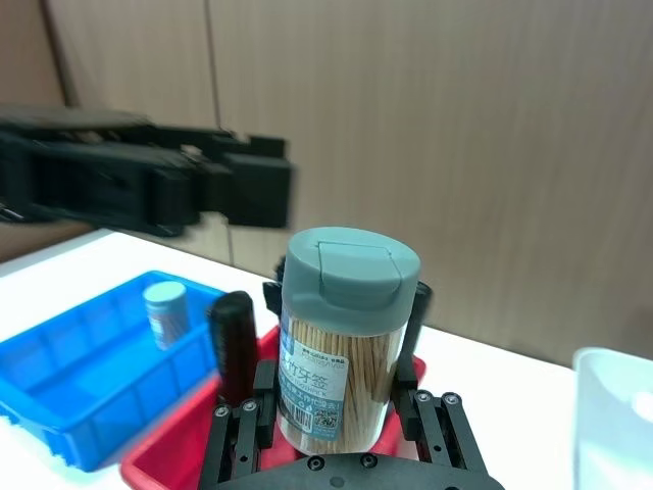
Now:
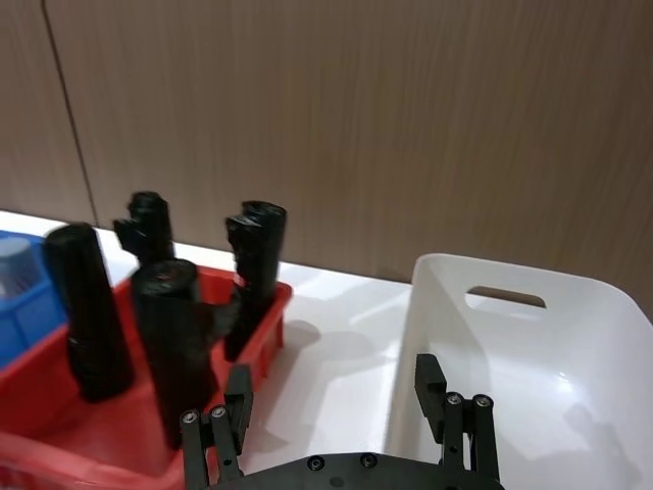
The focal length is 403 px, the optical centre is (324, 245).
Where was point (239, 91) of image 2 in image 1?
[379, 153]
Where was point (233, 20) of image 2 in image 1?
[379, 88]
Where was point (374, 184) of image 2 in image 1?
[517, 253]
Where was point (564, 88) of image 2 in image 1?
out of view
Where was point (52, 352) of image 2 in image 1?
[204, 406]
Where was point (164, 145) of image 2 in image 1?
[301, 199]
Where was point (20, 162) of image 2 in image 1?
hidden
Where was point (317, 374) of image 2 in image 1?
hidden
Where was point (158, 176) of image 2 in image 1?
[292, 226]
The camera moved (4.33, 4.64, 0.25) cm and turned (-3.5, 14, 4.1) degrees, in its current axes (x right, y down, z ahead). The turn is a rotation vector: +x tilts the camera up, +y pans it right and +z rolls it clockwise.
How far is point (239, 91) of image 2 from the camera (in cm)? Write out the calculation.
In image 1: (379, 153)
Lens distortion: small
Corrected for the turn = (379, 153) rotated by (3.5, -14, -4.1) degrees = (272, 127)
Parallax in y = 127 - 91 = 36 px
Pixels from centre = 127 - 245 = -118 px
Depth = (focal length * move down - pixels from centre * move ahead) / parallax = (403 * 4.64 - (-118) * 0.25) / 36 = (1869.92 - (-29.5)) / 36 = 1899.42 / 36 = 52.8 cm
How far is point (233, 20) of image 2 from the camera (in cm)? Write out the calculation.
In image 1: (379, 88)
Lens distortion: small
Corrected for the turn = (379, 88) rotated by (3.5, -14, -4.1) degrees = (268, 59)
Parallax in y = 59 - 20 = 39 px
Pixels from centre = 59 - 245 = -186 px
Depth = (focal length * move down - pixels from centre * move ahead) / parallax = (403 * 4.64 - (-186) * 0.25) / 39 = (1869.92 - (-46.5)) / 39 = 1916.42 / 39 = 49.1 cm
